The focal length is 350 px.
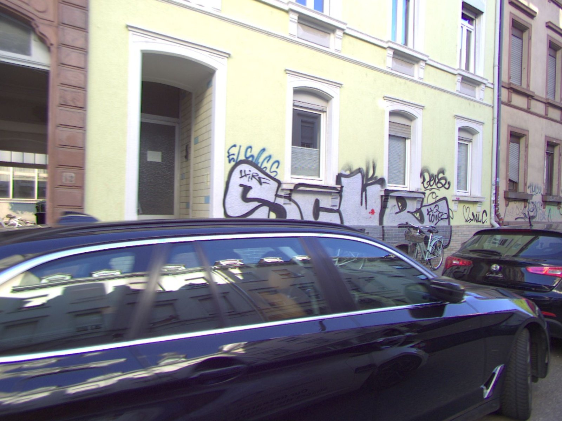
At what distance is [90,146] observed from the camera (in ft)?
15.7

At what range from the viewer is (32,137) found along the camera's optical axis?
13.0 meters

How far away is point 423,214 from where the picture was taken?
895 cm

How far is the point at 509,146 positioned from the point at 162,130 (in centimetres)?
1083

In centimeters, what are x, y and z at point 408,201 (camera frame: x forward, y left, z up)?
(860, -309, 20)

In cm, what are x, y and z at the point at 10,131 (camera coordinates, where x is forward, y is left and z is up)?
(1265, 1034, 291)

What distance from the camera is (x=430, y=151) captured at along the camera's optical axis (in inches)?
358

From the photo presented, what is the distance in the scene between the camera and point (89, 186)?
474 centimetres

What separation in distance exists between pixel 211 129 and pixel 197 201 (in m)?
1.25

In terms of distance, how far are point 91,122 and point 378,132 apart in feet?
19.5

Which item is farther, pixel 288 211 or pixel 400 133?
pixel 400 133

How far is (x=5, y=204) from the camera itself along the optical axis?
60.1 feet

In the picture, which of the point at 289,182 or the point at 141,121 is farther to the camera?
the point at 141,121

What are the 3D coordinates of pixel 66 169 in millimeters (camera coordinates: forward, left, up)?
(4497, 2884, 529)

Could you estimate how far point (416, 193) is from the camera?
28.3 ft

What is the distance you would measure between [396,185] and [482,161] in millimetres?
3604

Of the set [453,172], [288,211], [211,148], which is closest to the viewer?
[211,148]

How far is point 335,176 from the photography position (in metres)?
7.26

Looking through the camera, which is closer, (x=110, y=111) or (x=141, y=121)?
(x=110, y=111)

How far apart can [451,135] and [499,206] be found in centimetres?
319

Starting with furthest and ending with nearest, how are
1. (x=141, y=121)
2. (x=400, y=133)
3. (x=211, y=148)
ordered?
(x=400, y=133) > (x=141, y=121) > (x=211, y=148)

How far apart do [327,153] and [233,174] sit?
2.22 meters

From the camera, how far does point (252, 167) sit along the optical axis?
6.19m
